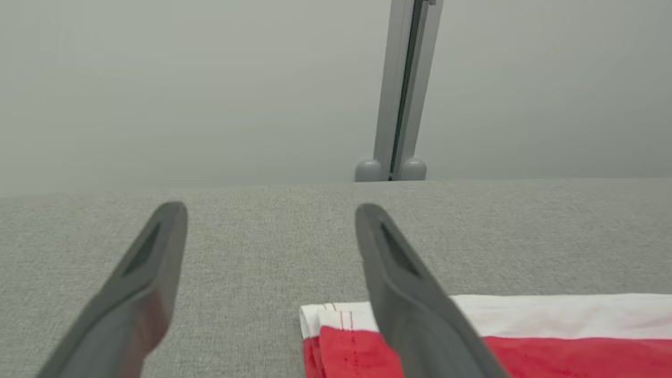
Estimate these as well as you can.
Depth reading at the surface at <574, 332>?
approx. 24.0 centimetres
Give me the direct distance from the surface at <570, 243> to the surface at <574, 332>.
approx. 10.5 centimetres
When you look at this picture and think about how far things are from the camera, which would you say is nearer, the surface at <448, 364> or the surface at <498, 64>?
the surface at <448, 364>
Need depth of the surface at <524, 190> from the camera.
approx. 41.2 centimetres
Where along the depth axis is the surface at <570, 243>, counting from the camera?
approx. 33.0 centimetres
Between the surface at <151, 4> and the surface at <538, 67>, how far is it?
approx. 53.4 centimetres
